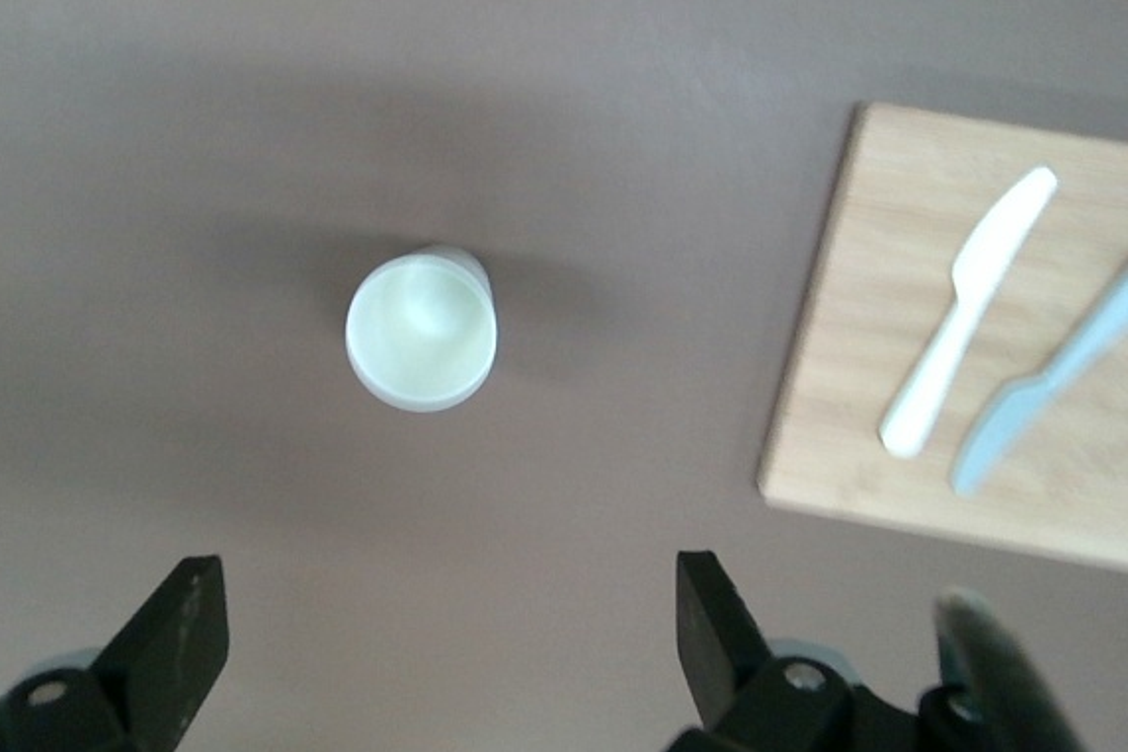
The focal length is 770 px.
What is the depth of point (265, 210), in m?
0.452
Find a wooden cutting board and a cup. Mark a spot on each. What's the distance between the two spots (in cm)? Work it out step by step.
Wooden cutting board: pixel (923, 172), depth ~ 41.2 cm
Cup: pixel (423, 310), depth ~ 43.2 cm
Gap across the image ~ 28.3 cm
Depth gap = 43.2 - 41.2 = 2.0 cm
Distance = sqrt(gap across the image**2 + depth gap**2) = sqrt(28.3**2 + 2.0**2) = 28.4 cm
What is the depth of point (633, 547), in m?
0.485
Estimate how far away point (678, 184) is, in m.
0.431
